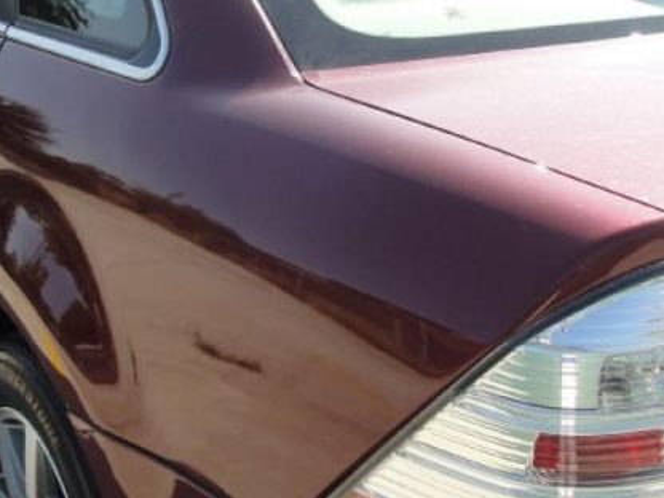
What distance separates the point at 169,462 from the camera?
1921 millimetres

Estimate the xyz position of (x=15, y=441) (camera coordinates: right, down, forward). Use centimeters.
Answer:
(-57, 35, 250)

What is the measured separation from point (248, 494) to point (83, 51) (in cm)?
84

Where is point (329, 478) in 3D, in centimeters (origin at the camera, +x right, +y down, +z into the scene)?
(0, 27, 165)

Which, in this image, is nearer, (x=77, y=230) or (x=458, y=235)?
(x=458, y=235)

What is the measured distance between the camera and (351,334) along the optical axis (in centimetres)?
162

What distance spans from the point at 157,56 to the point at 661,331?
2.99 ft

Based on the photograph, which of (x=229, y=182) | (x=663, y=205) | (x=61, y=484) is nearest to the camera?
(x=663, y=205)

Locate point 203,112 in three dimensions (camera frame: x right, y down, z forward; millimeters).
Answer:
(-179, -190, 1929)

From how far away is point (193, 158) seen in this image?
6.25 feet

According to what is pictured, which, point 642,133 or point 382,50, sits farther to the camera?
point 382,50

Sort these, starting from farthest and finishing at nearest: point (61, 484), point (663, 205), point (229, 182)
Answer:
point (61, 484), point (229, 182), point (663, 205)

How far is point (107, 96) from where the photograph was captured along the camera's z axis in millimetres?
2118

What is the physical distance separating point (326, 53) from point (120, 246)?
0.41 metres

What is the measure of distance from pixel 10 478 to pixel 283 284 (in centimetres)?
103

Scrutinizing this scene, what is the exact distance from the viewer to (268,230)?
175cm

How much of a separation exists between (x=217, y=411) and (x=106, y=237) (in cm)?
37

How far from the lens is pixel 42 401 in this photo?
2.26 m

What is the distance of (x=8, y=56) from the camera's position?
242 centimetres

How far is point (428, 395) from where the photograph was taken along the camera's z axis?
154 centimetres

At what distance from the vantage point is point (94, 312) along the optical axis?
2.05m

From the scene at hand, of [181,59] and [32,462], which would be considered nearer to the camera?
[181,59]

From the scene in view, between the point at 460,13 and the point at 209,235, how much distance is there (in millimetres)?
607
